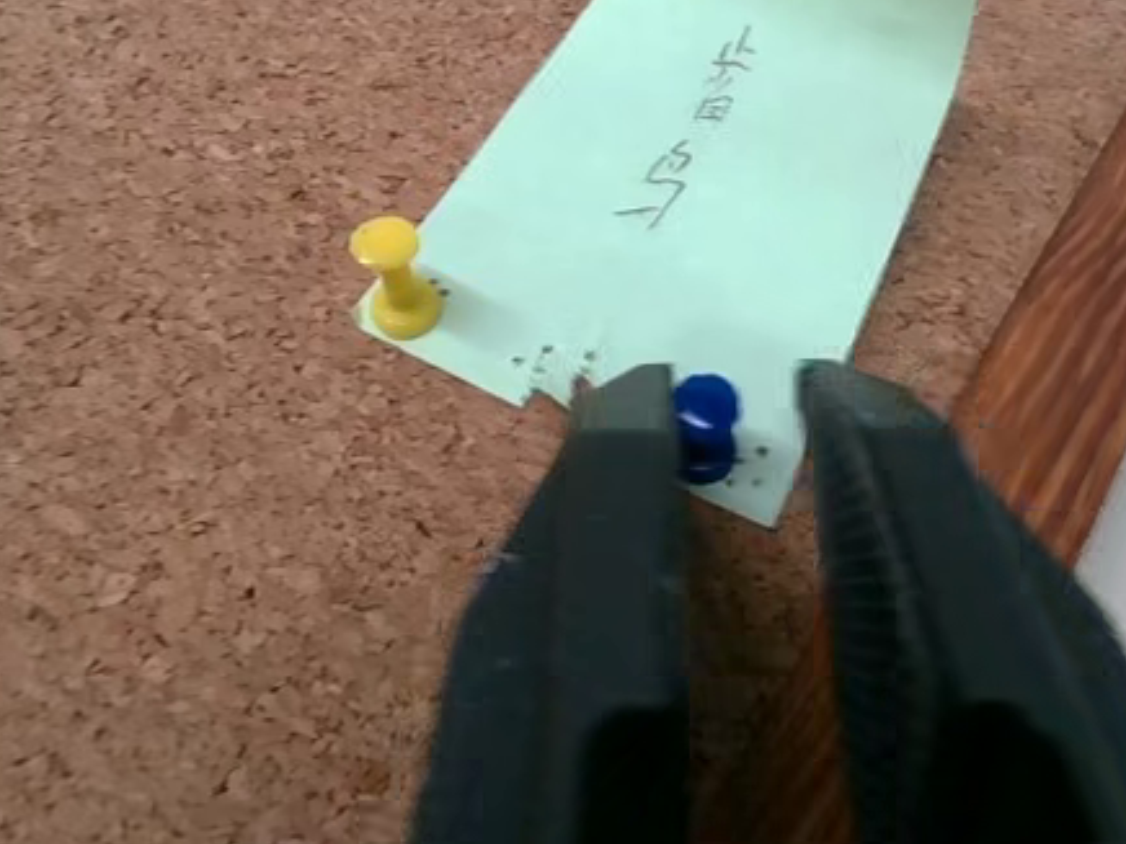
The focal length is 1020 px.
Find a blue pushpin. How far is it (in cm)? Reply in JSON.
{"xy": [706, 419], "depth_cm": 9.8}
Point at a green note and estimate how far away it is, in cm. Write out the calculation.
Pixel: (711, 176)
Endpoints: (530, 81), (894, 240)
Apparent size = √((894 − 530)² + (240 − 81)²) = 397 px
Physical size ≈ 5.0 cm
Distance = focal length × physical size ÷ apparent size = 1020 × 5.0 ÷ 397 = 12.8 cm
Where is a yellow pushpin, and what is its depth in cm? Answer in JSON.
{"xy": [393, 272], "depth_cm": 10.2}
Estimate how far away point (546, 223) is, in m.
0.119
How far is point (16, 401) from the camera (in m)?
0.100
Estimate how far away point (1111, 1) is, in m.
0.155
